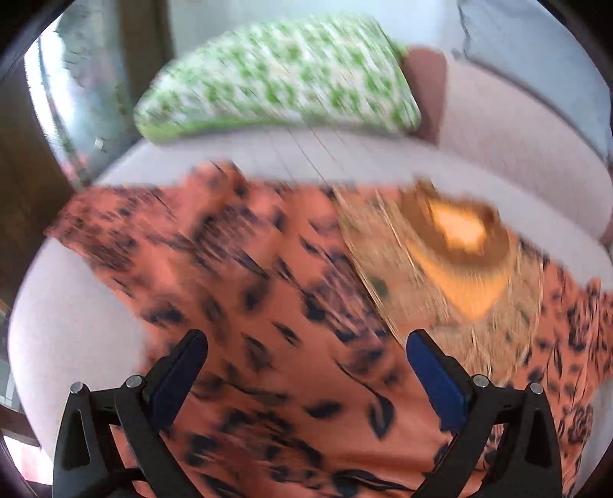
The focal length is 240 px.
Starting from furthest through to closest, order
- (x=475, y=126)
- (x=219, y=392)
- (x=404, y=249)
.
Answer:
(x=475, y=126) → (x=404, y=249) → (x=219, y=392)

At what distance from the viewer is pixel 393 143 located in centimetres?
34.4

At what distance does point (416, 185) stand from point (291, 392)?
236 mm

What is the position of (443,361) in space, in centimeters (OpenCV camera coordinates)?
(5.5, 3.9, 7.7)

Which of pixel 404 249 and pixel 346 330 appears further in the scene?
pixel 404 249

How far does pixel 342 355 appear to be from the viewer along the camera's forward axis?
5.75 inches

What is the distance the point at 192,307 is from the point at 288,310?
0.225ft

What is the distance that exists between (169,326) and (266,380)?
7.4 cm

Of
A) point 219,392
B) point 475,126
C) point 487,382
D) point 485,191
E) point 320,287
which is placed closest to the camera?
point 487,382

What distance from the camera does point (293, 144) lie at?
0.322 m

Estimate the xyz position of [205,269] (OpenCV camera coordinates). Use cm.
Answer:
(-7.7, 0.4, 17.0)

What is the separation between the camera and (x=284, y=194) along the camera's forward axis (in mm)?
224

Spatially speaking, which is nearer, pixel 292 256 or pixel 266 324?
pixel 266 324

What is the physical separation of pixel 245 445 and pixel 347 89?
1.363 feet

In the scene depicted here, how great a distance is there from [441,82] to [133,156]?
0.645 metres

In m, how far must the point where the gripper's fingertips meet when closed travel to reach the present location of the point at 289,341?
0.029

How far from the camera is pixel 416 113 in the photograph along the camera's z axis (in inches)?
12.30

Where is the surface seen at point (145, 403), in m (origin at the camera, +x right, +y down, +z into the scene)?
(-0.054, 0.047, 0.055)

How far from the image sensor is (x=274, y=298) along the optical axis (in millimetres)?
169

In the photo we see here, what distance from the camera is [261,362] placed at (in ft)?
0.458

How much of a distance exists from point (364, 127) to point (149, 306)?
1.302 feet

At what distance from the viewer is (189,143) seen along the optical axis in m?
0.351

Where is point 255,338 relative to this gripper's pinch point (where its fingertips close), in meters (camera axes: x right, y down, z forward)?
(-0.033, 0.015, 0.019)

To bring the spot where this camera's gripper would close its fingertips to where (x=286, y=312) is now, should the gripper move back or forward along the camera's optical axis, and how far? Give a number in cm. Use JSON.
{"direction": "forward", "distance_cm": 3.3}

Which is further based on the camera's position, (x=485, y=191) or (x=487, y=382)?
(x=485, y=191)

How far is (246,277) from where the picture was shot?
6.84 inches

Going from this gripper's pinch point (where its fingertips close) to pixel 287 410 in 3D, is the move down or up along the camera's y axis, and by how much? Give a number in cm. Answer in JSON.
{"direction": "down", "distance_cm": 5.3}
